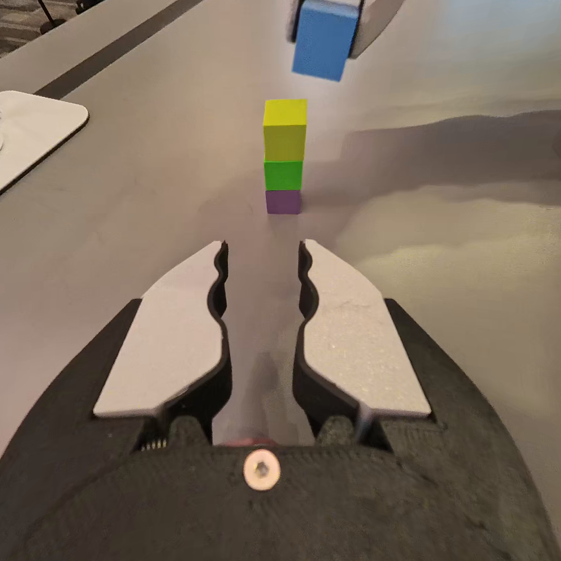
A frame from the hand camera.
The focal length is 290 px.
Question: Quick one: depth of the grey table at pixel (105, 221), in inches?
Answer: about 9 in

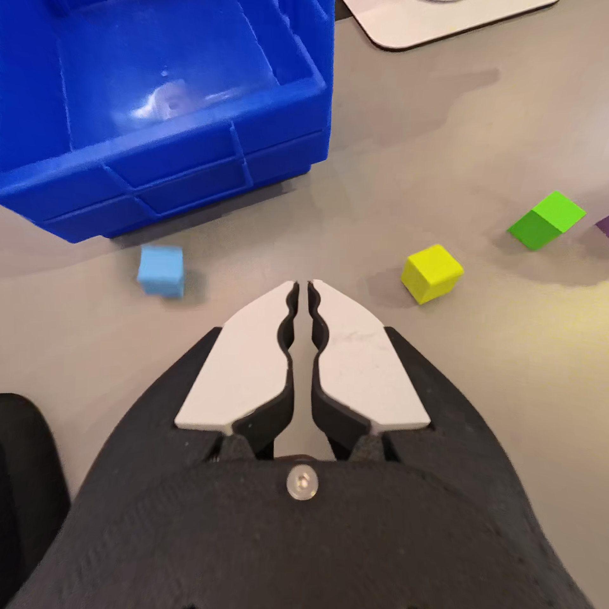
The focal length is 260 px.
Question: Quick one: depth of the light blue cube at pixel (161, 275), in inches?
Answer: about 7 in

